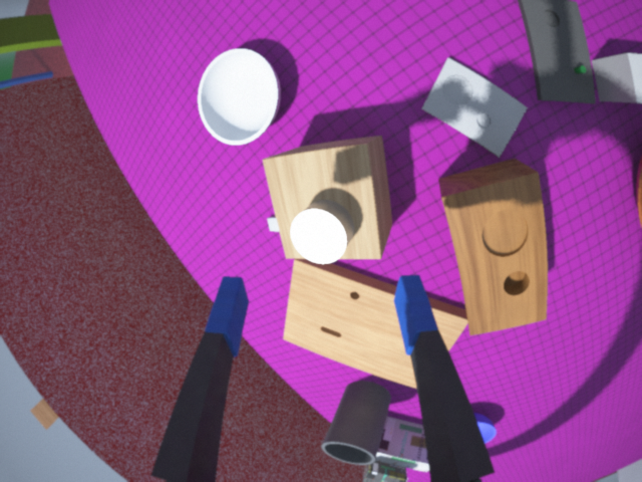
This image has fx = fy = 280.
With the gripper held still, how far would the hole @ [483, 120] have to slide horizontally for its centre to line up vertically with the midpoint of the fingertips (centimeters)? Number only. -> 10.9
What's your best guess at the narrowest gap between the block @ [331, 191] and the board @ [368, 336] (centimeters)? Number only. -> 3.1
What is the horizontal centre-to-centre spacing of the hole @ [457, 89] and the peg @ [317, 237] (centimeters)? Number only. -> 12.4
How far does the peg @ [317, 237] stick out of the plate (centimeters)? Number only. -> 1.9
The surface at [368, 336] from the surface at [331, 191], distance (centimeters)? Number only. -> 17.0
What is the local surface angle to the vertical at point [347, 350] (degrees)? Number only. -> 90
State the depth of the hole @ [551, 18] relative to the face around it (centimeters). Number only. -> 0.4
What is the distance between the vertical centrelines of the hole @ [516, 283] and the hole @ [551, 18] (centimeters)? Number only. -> 19.3
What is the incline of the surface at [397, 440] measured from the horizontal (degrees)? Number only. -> 90
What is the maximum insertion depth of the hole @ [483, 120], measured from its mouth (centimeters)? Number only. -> 0.3
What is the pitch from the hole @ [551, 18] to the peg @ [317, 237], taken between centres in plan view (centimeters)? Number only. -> 22.5
